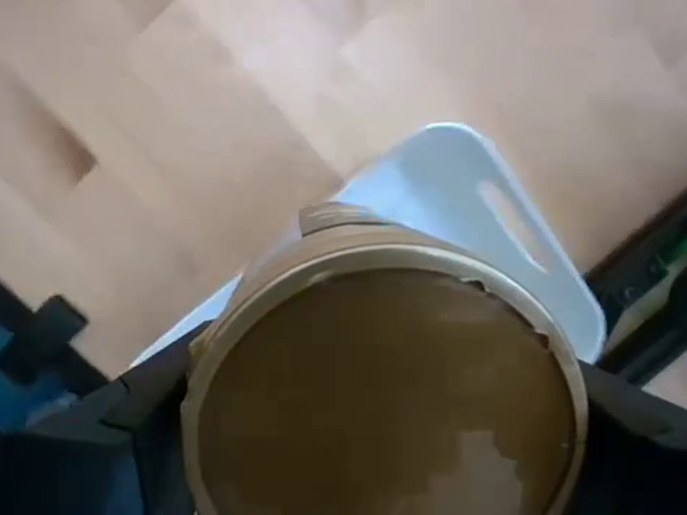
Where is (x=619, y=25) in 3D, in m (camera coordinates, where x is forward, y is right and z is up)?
(0.285, 0.164, 0.139)

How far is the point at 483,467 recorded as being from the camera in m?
0.07

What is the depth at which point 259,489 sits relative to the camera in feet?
0.23

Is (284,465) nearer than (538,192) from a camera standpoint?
Yes

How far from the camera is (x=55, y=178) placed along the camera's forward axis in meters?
0.25

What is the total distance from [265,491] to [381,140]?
23.4 centimetres

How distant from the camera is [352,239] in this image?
7.3 centimetres

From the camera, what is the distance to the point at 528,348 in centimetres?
7.0

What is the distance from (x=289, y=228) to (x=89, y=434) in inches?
8.85

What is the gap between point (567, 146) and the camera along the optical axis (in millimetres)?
292

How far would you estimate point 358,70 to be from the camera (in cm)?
26.8

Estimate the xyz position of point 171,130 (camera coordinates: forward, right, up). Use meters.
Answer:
(0.259, -0.099, 0.072)

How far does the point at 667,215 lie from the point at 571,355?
0.29 metres

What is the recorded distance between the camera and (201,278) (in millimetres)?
274

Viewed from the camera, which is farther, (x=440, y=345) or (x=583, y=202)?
(x=583, y=202)

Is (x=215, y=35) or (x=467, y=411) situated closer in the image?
(x=467, y=411)

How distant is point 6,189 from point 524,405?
29.0 cm

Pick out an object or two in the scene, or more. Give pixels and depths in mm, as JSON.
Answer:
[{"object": "white tray", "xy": [484, 215], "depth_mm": 291}, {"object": "tan-lidded jar", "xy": [384, 386], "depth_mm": 69}]
